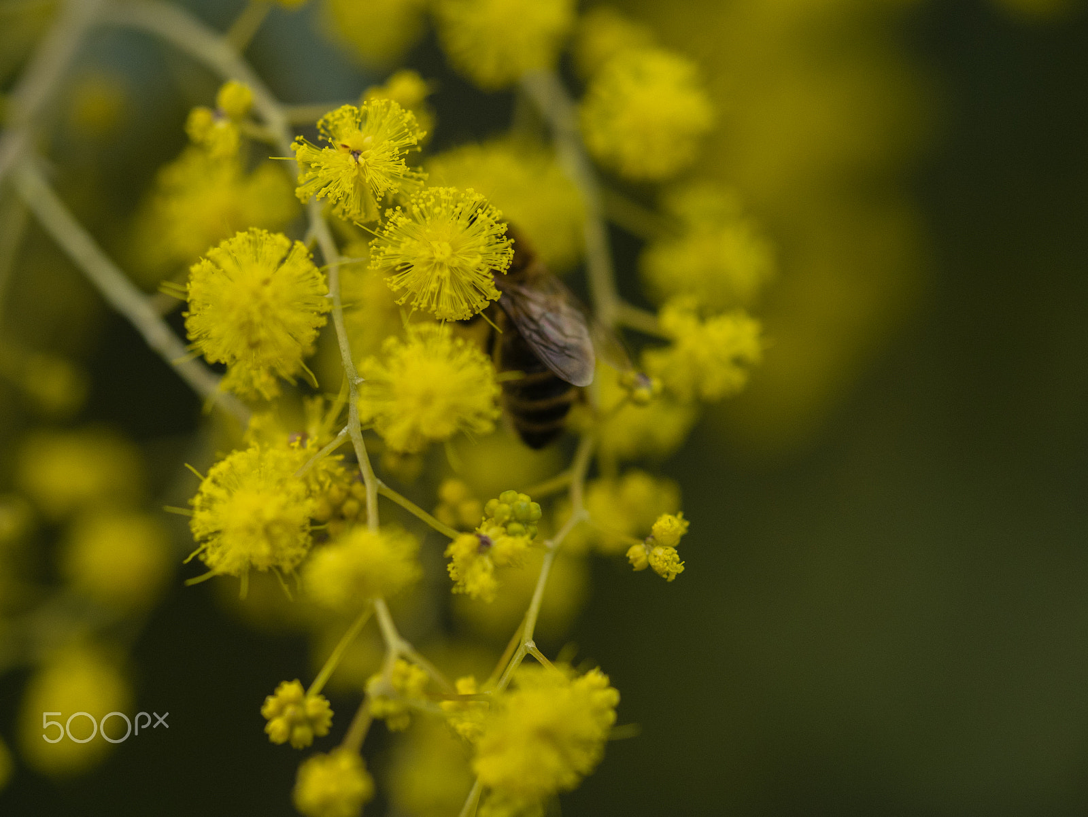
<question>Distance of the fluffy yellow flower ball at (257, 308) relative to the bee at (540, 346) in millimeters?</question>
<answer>17 millimeters.</answer>
